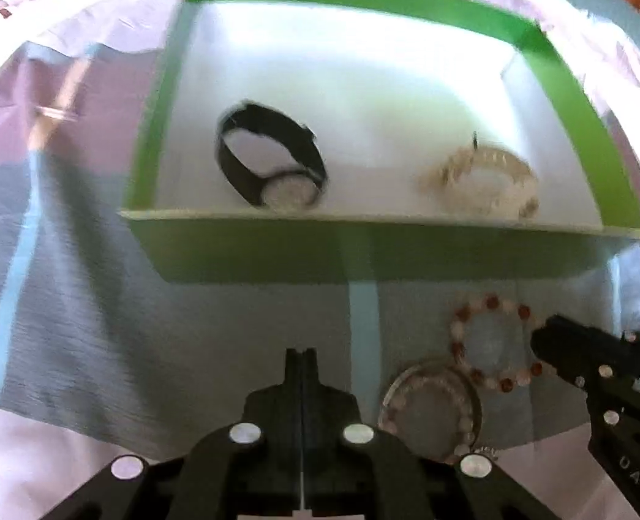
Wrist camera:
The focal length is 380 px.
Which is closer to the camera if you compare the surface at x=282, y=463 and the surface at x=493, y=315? The surface at x=282, y=463 is nearer the lens.
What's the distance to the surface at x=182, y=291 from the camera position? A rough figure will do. The camera is 18 cm from the surface at x=182, y=291.
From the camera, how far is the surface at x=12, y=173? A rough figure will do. Estimated at 18 cm.
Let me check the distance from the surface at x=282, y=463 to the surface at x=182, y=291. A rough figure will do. Best guess: 12 cm.
